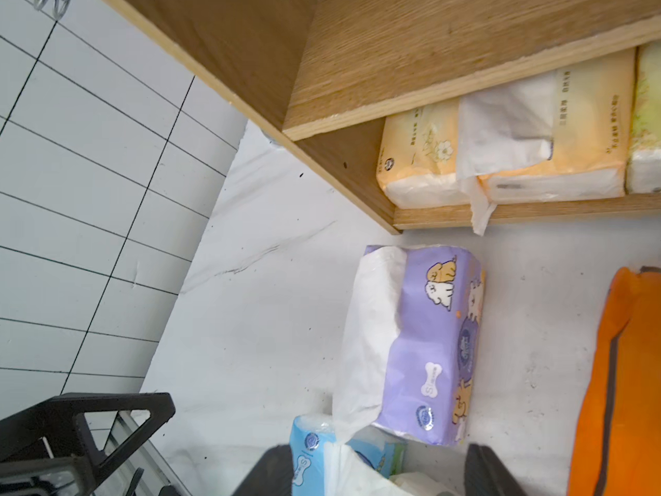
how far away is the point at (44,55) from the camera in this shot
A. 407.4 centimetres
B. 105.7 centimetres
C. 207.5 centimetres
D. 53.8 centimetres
D
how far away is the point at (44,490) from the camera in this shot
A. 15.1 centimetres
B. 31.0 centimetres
A
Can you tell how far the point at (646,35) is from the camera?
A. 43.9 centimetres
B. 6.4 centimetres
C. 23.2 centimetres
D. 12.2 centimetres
D
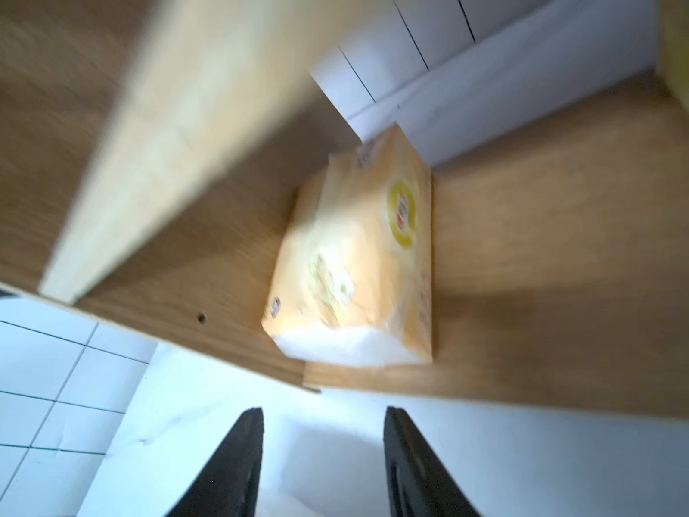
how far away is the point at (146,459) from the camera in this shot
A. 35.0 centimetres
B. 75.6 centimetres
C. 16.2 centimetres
A
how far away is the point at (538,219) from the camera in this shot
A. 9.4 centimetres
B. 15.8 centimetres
B
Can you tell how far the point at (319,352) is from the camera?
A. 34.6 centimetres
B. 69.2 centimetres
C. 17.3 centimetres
C
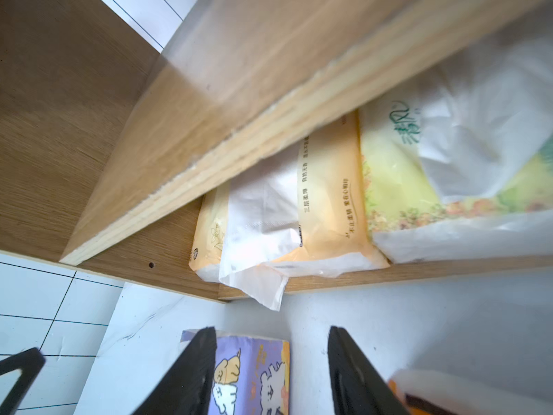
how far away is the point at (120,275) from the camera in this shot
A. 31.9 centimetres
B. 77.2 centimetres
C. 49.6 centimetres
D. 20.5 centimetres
D
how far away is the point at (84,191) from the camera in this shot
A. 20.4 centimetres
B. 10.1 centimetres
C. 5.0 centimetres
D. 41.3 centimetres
A
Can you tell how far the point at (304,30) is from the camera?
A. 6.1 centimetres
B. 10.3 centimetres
A
